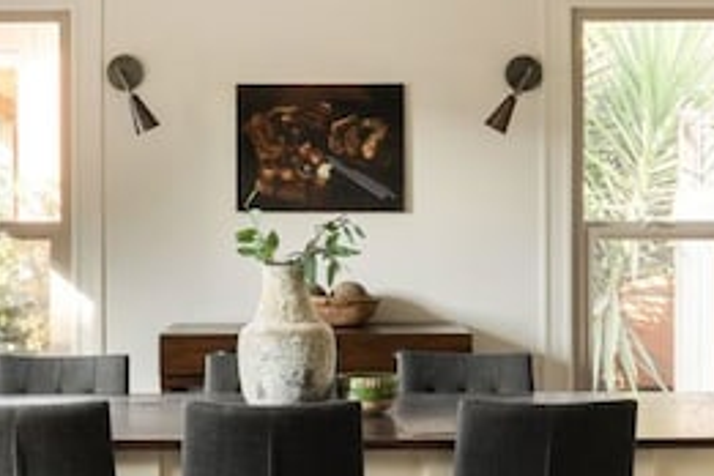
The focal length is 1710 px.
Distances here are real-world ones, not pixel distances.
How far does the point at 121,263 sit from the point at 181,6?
100 cm

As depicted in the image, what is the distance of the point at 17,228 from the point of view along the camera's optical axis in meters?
6.55

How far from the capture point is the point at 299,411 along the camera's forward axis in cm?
374

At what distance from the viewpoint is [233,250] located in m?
6.49

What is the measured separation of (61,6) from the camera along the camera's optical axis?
255 inches

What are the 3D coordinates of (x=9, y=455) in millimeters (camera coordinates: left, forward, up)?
(769, 3772, -481)

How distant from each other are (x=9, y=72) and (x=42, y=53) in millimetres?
146

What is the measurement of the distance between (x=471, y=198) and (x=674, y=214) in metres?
0.79

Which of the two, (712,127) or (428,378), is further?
(712,127)

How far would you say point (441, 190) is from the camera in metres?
6.53

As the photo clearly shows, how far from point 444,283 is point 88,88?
1.54m

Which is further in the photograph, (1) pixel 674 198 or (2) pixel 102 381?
(1) pixel 674 198

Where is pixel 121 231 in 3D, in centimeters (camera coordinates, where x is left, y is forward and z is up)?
(90, 650, 3)

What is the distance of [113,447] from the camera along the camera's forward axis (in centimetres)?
392

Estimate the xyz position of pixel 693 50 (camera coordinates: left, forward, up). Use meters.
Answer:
(-1.29, 6.60, 0.72)

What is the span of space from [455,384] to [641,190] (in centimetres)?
177

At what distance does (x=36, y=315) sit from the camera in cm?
655

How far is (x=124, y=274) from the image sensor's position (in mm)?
6493

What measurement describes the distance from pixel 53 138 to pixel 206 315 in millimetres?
901

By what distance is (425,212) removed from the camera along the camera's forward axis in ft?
21.4
